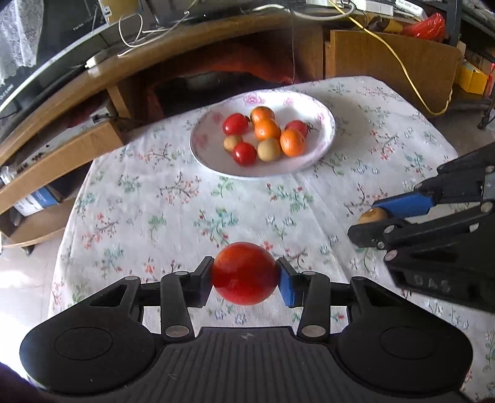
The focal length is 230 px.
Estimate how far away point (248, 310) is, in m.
0.18
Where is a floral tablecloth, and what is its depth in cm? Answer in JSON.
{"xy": [155, 210], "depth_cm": 25.9}
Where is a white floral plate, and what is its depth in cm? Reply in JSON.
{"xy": [321, 146], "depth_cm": 24.7}
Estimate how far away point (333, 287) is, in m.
0.09
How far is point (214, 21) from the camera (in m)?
0.34
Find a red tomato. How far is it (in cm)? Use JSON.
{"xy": [244, 272], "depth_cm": 12.5}
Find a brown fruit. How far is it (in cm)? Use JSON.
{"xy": [372, 214], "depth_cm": 15.4}
